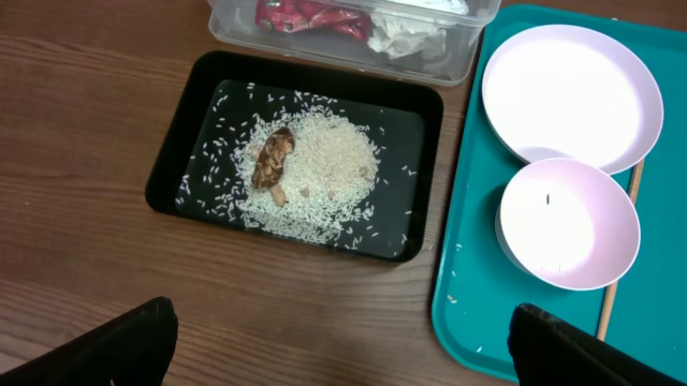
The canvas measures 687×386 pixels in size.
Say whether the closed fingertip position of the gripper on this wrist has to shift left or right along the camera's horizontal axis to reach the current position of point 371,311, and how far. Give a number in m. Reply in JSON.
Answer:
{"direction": "right", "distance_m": 0.027}

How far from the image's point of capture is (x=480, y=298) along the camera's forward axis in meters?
0.333

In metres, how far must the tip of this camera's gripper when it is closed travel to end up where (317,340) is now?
0.257

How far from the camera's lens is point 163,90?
16.12 inches

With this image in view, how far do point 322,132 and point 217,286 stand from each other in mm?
194

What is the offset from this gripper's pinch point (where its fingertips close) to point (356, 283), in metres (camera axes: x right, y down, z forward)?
(0.013, 0.054, 0.247)

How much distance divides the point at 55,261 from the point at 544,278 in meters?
0.475

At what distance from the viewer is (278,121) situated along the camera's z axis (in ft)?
1.279

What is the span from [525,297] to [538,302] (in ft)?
0.041

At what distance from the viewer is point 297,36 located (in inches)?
16.28

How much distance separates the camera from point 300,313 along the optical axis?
1.100 feet

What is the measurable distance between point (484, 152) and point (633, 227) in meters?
0.146

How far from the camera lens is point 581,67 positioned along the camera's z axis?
1.287 ft

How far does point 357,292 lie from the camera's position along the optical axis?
0.340m

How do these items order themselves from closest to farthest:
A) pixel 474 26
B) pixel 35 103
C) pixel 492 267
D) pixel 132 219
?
pixel 474 26, pixel 492 267, pixel 132 219, pixel 35 103

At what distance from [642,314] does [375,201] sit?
0.897ft

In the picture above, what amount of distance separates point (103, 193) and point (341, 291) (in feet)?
0.914

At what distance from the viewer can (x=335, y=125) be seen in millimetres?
386

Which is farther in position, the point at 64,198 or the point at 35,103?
the point at 35,103

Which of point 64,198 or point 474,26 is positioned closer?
point 474,26

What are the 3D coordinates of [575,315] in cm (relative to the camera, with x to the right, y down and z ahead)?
(21.8, 11.5, 32.6)

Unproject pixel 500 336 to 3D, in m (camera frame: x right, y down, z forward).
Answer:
(0.146, 0.133, 0.323)

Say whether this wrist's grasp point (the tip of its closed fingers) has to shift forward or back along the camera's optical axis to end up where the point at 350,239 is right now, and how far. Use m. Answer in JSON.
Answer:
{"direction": "forward", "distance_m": 0.257}

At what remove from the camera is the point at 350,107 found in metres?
0.393

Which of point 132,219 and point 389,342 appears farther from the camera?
point 132,219

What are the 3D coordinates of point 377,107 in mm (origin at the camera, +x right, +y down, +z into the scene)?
(37, -97, 392)

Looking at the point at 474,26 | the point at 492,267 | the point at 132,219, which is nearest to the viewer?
the point at 474,26
